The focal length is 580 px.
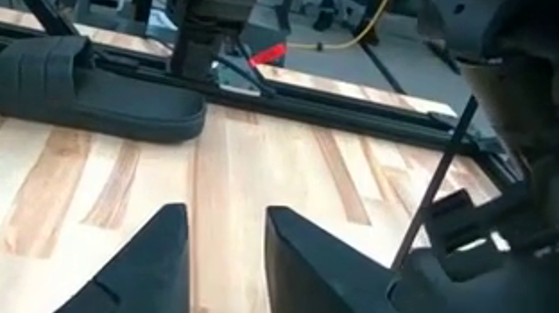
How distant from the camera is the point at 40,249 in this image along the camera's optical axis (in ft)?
1.266

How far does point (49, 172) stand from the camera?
468mm

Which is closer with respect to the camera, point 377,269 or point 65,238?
point 377,269

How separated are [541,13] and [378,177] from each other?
37.0 cm

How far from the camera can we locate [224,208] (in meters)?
0.503

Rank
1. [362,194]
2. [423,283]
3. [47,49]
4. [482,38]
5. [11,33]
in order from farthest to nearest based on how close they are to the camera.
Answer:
1. [11,33]
2. [362,194]
3. [47,49]
4. [423,283]
5. [482,38]

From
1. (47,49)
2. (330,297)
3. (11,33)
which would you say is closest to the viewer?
(330,297)

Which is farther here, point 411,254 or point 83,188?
point 83,188

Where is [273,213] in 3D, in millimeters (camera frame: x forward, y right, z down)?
(106, -2, 10)

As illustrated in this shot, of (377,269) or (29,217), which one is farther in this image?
(29,217)

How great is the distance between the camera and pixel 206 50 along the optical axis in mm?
675

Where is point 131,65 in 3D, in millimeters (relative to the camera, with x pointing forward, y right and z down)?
(670, -175, -108)

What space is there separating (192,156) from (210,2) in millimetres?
178

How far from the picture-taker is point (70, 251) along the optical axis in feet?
1.294

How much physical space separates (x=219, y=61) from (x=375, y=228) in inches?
11.19

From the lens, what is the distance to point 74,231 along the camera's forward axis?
415 mm

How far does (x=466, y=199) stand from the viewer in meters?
0.377

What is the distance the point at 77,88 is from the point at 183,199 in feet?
0.529

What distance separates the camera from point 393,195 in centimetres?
61.7

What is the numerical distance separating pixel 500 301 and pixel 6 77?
438 millimetres

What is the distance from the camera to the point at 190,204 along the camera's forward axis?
49.3 cm

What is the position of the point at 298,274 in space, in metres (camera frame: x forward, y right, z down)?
(0.088, 0.002, 0.017)

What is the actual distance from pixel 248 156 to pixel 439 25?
319mm
